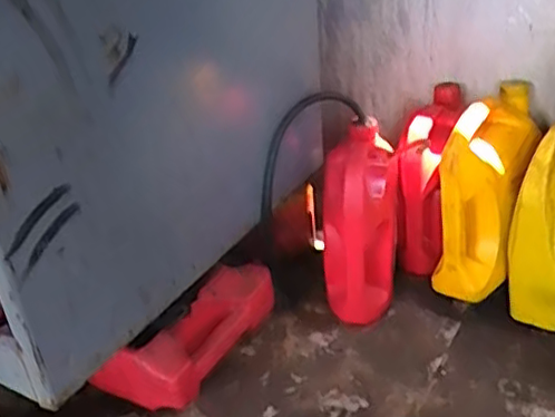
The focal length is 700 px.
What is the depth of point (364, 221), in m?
1.077
